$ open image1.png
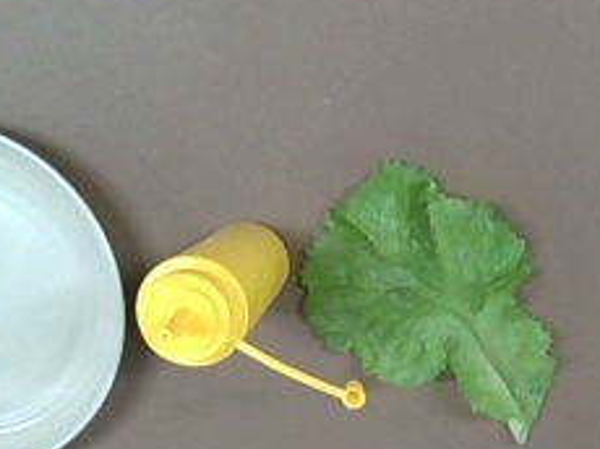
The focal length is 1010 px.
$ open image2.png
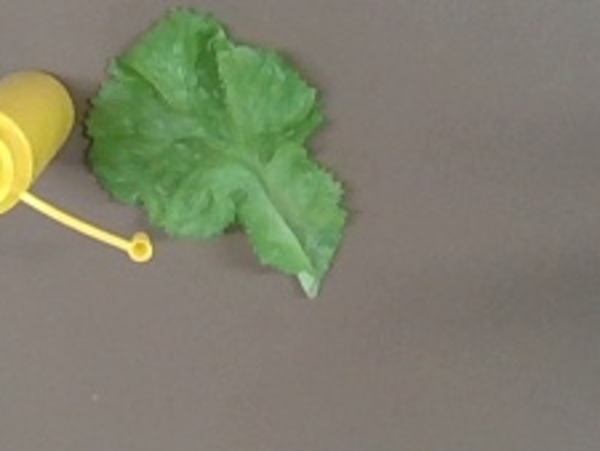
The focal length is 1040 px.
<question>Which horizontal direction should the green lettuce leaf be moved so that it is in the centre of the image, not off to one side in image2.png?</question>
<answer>right</answer>
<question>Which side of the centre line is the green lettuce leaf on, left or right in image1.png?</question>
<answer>right</answer>
